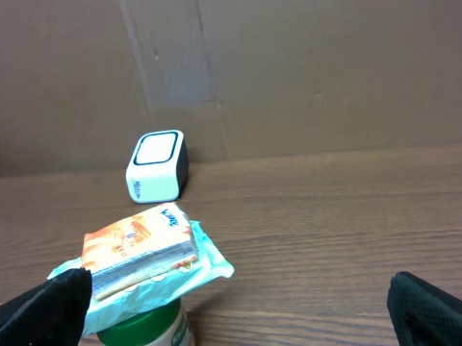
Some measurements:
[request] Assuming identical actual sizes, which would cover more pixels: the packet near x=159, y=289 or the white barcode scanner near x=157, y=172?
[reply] the packet
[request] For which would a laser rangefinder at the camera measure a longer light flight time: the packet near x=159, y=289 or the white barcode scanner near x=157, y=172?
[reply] the white barcode scanner
